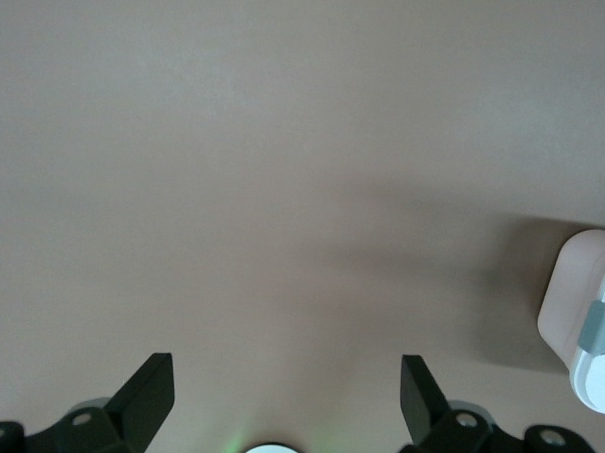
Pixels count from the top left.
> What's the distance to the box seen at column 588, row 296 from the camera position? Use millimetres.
482 millimetres
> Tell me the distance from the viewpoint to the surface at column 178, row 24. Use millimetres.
532 millimetres
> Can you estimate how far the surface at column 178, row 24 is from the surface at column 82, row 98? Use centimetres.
17.5 centimetres
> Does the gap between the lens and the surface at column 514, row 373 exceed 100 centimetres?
No
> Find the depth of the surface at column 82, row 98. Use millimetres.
560 millimetres
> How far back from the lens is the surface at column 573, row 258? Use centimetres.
53.7 centimetres
